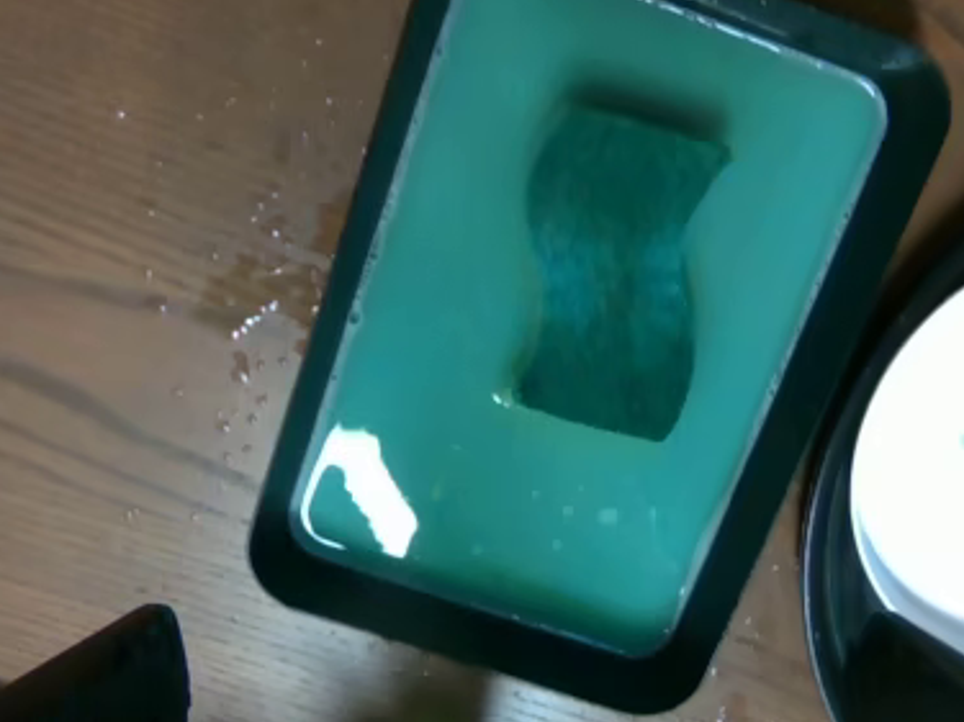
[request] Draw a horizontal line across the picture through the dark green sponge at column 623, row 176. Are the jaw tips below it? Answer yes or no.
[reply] Yes
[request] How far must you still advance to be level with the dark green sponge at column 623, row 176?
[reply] 23 cm
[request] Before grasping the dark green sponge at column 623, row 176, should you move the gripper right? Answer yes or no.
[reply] Yes
